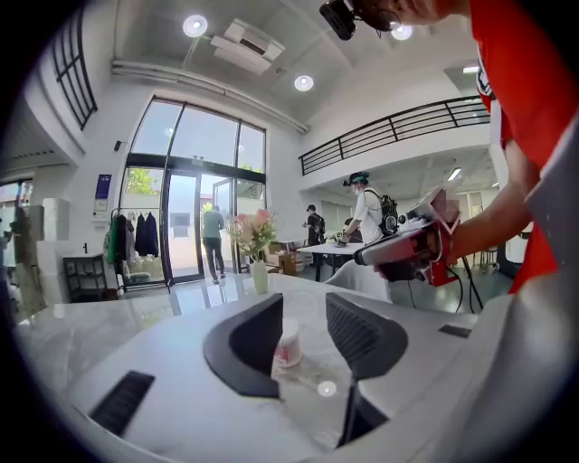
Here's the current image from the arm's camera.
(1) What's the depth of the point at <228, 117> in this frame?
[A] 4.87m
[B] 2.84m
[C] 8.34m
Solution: B
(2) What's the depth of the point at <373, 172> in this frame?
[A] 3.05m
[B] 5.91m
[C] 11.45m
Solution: A
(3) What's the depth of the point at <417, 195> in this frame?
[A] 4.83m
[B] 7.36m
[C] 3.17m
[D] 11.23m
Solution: A
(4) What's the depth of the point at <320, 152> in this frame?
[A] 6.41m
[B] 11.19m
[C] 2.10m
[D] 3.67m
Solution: D
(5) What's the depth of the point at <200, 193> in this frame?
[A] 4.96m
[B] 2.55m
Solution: B
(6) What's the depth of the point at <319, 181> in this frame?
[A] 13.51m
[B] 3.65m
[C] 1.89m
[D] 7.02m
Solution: B
